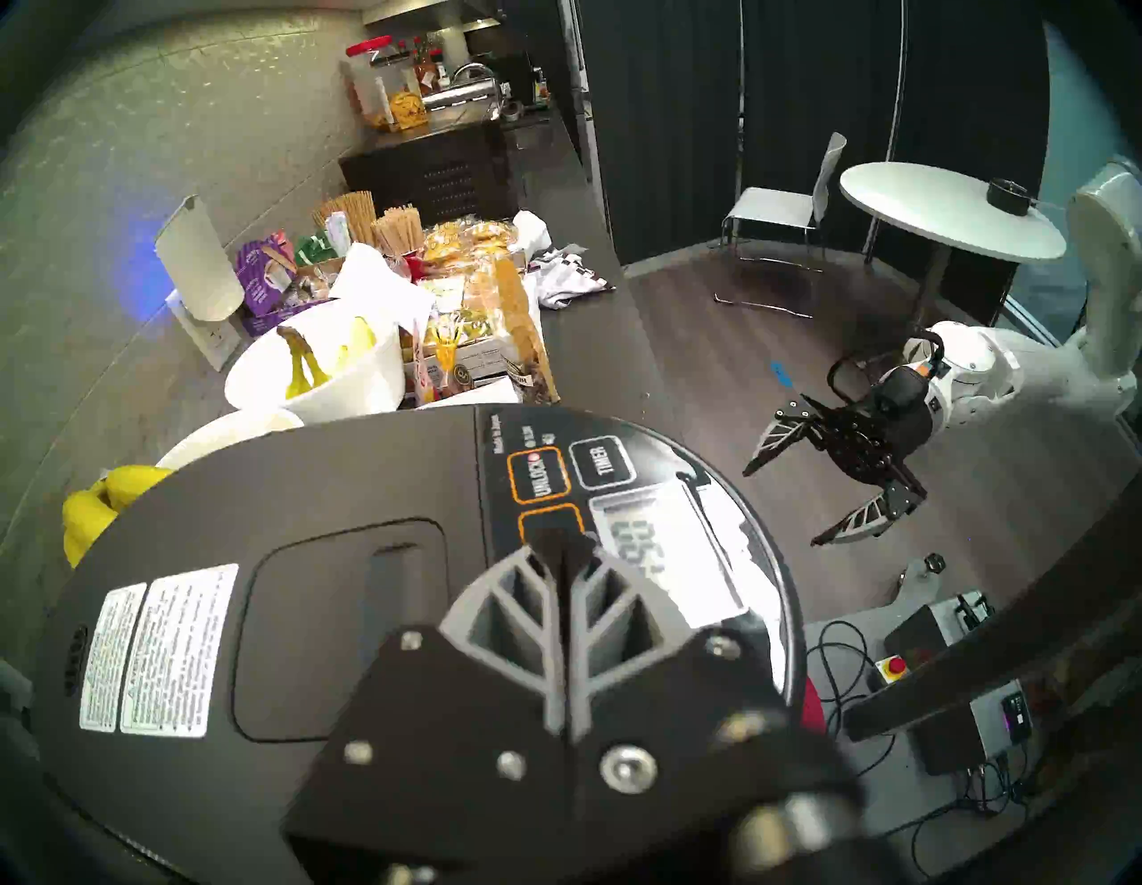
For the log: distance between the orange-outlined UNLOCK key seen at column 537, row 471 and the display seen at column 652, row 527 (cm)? Around 4.1 centimetres.
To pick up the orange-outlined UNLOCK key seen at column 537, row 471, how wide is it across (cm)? 1.9 centimetres
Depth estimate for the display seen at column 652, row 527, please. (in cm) It's roughly 12.3 centimetres from the lens.
